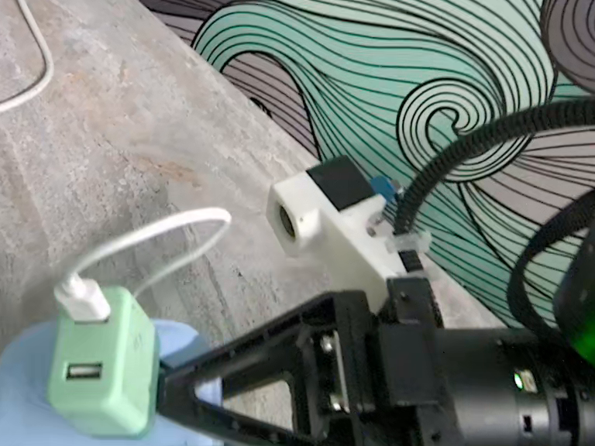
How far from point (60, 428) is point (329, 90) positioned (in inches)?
18.23

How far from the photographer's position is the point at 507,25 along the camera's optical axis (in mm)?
502

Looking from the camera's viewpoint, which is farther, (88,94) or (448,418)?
(88,94)

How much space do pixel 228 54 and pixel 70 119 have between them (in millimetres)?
255

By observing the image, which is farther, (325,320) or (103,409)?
(325,320)

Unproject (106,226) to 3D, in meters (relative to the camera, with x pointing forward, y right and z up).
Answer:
(0.350, -0.136, -0.003)

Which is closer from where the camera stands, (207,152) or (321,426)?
(321,426)

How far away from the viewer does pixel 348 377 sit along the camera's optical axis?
197 millimetres

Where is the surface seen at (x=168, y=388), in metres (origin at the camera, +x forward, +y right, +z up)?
(0.198, -0.051, -0.060)

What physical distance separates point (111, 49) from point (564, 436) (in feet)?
1.388

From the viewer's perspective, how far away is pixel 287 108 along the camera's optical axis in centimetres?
60.4

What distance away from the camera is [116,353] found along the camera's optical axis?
169mm

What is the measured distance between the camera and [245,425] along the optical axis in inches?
7.83

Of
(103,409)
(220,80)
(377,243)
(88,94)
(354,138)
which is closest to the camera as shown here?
(103,409)

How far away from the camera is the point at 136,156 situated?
0.401 meters

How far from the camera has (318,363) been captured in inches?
8.64

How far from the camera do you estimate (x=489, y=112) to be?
0.544 meters

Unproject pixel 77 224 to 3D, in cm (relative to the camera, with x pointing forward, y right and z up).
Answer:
(33.6, -15.2, -0.2)

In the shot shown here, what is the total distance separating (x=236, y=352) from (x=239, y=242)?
0.682 ft

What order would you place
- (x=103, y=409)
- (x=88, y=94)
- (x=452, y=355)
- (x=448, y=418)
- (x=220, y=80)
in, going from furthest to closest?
(x=220, y=80)
(x=88, y=94)
(x=452, y=355)
(x=448, y=418)
(x=103, y=409)

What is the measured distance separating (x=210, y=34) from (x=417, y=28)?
0.226 m

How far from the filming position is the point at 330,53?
1.834 feet

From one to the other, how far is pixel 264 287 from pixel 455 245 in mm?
303
